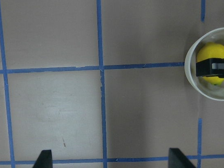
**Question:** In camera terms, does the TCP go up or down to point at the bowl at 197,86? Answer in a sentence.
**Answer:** Go up to aim at the bowl at 197,86.

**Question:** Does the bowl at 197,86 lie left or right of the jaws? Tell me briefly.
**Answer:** Right, that's it.

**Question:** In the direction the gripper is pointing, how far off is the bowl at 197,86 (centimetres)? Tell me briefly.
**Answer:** About 27.5 cm along the axis.

